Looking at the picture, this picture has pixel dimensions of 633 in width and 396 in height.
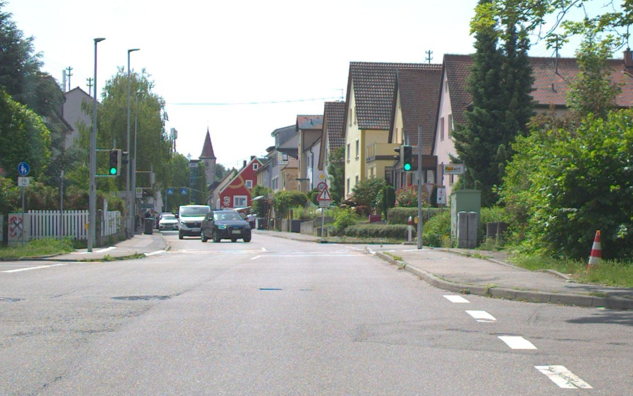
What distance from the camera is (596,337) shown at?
16.8 meters

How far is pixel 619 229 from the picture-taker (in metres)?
28.9

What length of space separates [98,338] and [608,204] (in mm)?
15457

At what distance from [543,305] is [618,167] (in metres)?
8.90

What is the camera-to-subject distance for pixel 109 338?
15.8 meters

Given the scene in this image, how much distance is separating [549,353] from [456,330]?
2382 millimetres

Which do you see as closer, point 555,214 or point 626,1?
point 626,1

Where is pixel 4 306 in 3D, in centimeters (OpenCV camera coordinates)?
(-392, 136, 2001)

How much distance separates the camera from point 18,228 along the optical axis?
60.6 m

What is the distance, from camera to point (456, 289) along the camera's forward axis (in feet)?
80.7

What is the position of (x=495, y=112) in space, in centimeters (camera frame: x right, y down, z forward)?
(905, -427, 7988)

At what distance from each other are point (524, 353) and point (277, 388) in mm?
3744

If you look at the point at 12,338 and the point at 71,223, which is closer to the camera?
the point at 12,338

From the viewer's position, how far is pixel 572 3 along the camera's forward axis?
967 inches

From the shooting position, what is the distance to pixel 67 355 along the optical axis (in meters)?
14.3

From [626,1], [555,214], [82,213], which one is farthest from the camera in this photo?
[82,213]

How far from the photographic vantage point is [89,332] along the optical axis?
54.1 feet

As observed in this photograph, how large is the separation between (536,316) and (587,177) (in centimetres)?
1026

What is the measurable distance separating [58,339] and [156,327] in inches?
68.5

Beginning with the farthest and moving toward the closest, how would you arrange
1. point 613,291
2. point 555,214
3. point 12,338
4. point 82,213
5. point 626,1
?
point 82,213 > point 555,214 > point 626,1 > point 613,291 > point 12,338

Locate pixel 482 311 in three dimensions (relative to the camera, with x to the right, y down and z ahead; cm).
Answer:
(215, 145, 2042)

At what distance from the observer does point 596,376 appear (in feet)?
43.7
